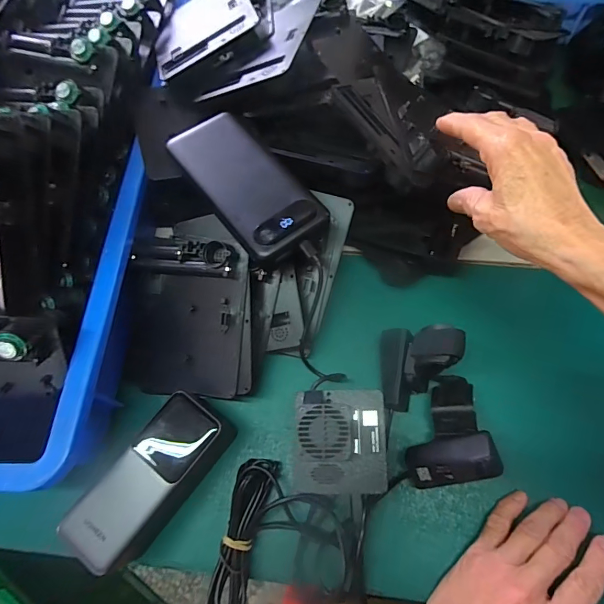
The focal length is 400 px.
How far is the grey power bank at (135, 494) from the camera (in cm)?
31.7
